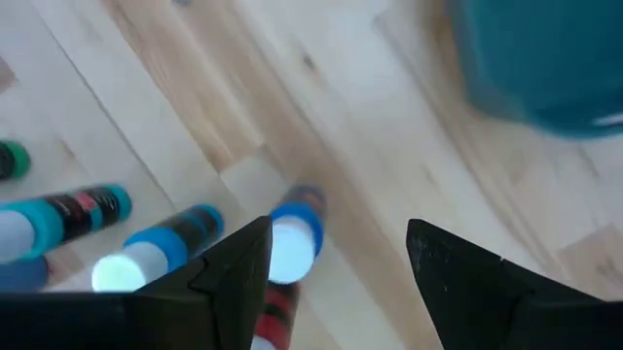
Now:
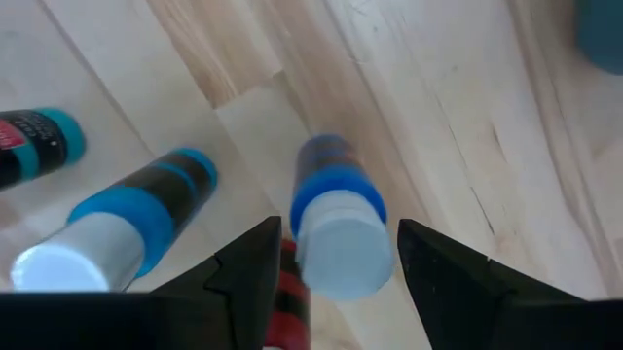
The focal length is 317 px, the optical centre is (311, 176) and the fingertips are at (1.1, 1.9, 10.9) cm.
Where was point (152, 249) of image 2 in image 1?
[174, 267]
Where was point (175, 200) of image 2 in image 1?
[190, 236]
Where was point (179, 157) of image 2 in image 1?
[195, 210]
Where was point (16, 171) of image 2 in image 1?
[88, 226]
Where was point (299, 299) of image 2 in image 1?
[285, 311]
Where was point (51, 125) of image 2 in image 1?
[111, 195]
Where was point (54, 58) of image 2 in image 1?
[114, 150]
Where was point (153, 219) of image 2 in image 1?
[174, 247]
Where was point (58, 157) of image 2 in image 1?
[114, 215]
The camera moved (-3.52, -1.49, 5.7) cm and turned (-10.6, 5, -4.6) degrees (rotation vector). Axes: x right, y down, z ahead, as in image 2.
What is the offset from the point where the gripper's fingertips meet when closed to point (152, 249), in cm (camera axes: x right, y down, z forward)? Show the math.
In image 1: (174, 267)
Lens distortion: small
Without the rotation = (174, 267) rotated by (10.6, -5, 4.6) degrees = (140, 196)
Parallax in y = 196 - 249 = -53 px
Pixels from centre = 196 - 176 = 20 px
Depth = (focal length * move down - pixels from centre * move ahead) / parallax = (317 * (-1.49) - 20 * 5.7) / (-53) = (-472.33 - 114) / (-53) = -586.33 / (-53) = 11.1 cm
Right of the camera = (x - centre x) * depth / focal length = (152 - 311) * 11.1 / 317 = -5.6 cm
Down from the camera = (y - centre y) * depth / focal length = (249 - 176) * 11.1 / 317 = 2.6 cm
From the fingertips = (right, down, depth) - fingertips = (-5.6, 2.6, 11.1) - (1.1, 1.9, 10.9) = (-6.7, 0.7, 0.2) cm
Between the fingers? no
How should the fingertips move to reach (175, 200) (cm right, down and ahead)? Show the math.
In image 1: (190, 236)
Lens distortion: small
Without the rotation = (190, 236) rotated by (10.6, -5, 4.6) degrees = (157, 167)
Parallax in y = 167 - 200 = -33 px
Pixels from centre = 167 - 176 = -9 px
Depth = (focal length * move down - pixels from centre * move ahead) / parallax = (317 * (-1.49) - (-9) * 5.7) / (-33) = (-472.33 - (-51.3)) / (-33) = -421.03 / (-33) = 12.8 cm
Right of the camera = (x - centre x) * depth / focal length = (175 - 311) * 12.8 / 317 = -5.5 cm
Down from the camera = (y - centre y) * depth / focal length = (200 - 176) * 12.8 / 317 = 1.0 cm
From the fingertips = (right, down, depth) - fingertips = (-5.5, 1.0, 12.8) - (1.1, 1.9, 10.9) = (-6.6, -0.9, 1.9) cm
Between the fingers? no
